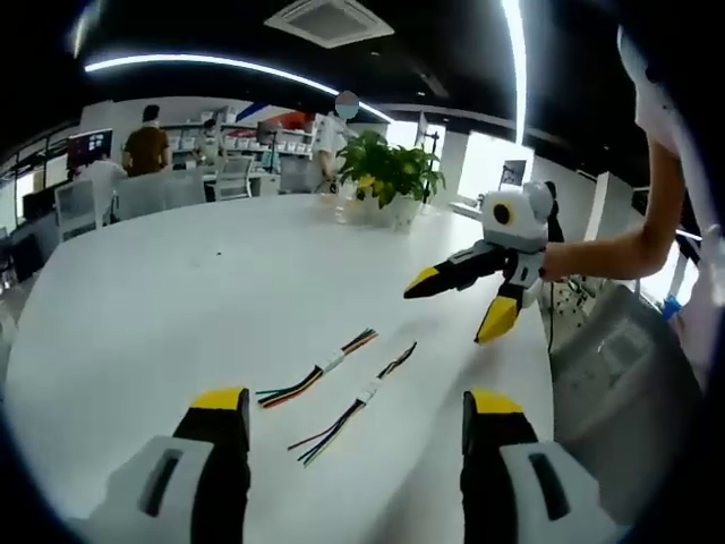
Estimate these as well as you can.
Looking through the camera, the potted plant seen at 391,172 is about 0.72 m away.
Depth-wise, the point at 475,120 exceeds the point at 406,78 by 0.79 m.
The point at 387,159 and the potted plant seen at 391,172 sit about 0.05 m from each other.
